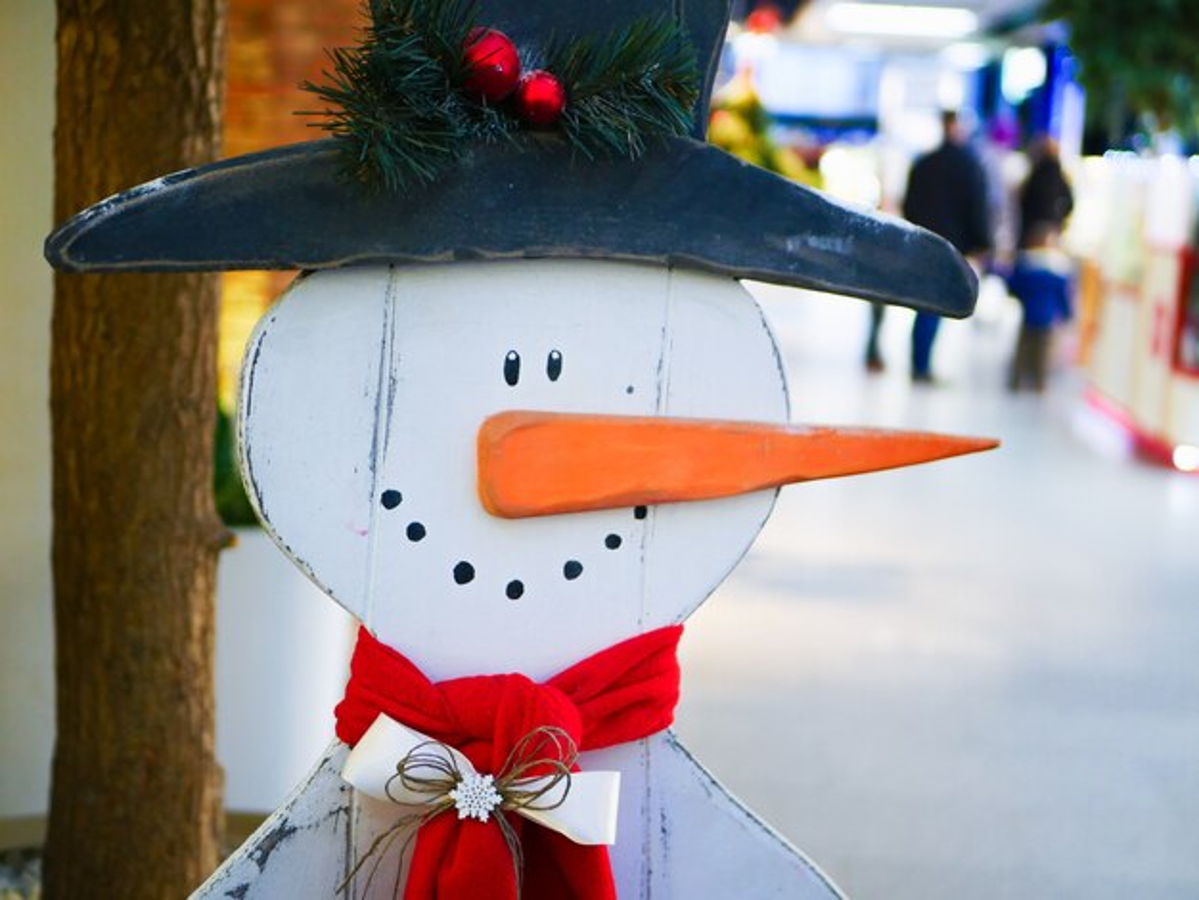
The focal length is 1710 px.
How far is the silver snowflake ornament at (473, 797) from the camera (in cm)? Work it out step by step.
Edge pixels: (450, 797), (502, 797)
Physical size ≈ 4.0 cm
Size in the image = 502 - 450 = 52 px
Depth = focal length × physical size / size in the image = 1710 × 4.0 / 52 = 131.5 cm
